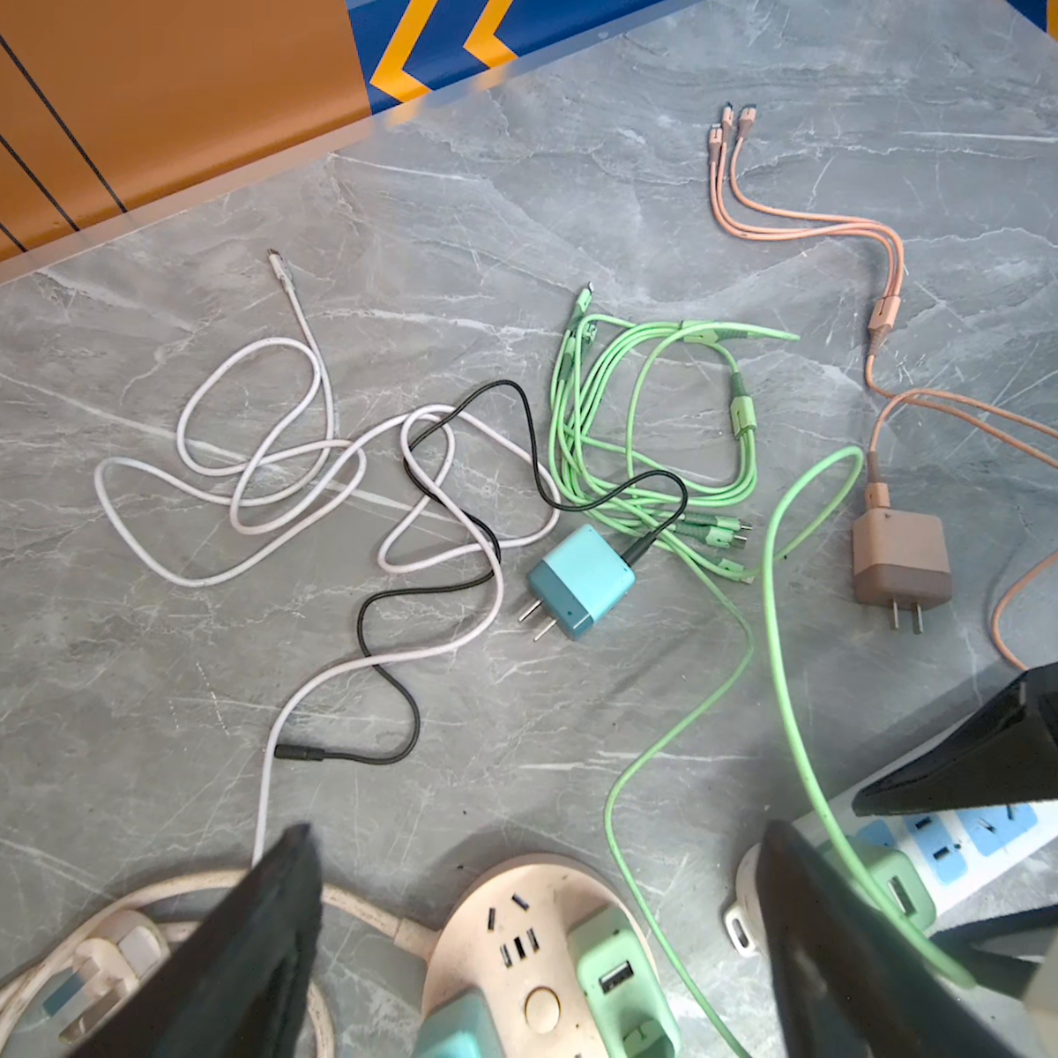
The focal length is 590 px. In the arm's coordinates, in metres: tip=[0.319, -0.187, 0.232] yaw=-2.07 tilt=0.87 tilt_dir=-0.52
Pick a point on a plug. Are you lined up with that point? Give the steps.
Plug: pixel (583, 578)
Going straight down, the gripper lands at: (527, 811)
Error right in the picture ≈ 0.029 m
Error up in the picture ≈ 0.104 m
Picture right, in the arm's axes = (cos(yaw), sin(yaw)) = (cos(-2.07), sin(-2.07)) = (-0.479, -0.878)
Picture up, in the arm's axes = (-sin(yaw), cos(yaw)) = (0.878, -0.479)
Move = error right × picture right + error up × picture up = 0.029 × (-0.479, -0.878) + 0.104 × (0.878, -0.479) = (0.077, -0.075) m
Goal = tip + move = (0.319, -0.187) + (0.077, -0.075) = (0.396, -0.262) m
Distance to move = √(0.077² + (-0.075)²) = 0.107 m
Lined up (within 0.02 m)? 0.107 ≥ 0.02, so no
